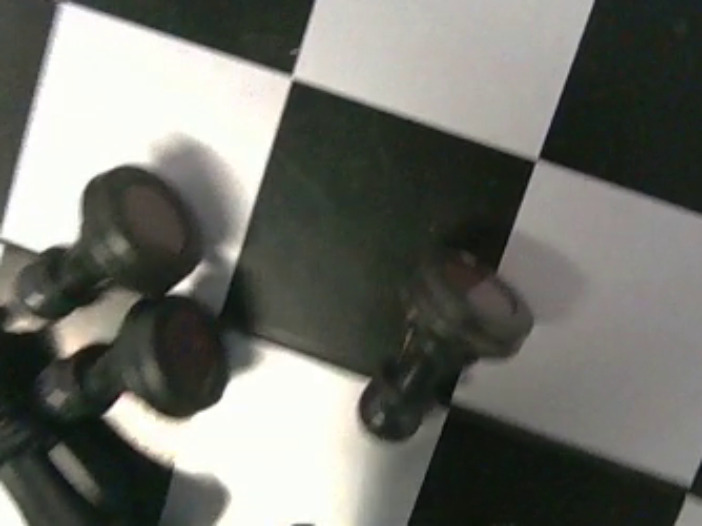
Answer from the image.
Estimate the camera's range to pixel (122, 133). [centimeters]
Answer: 10.7cm
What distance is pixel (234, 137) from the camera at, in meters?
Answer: 0.104m
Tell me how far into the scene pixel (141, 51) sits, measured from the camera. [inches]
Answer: 4.1in
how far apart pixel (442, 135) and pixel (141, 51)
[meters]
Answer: 0.039m
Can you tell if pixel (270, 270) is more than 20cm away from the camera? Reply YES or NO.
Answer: NO
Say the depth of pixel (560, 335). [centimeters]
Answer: 10.0cm
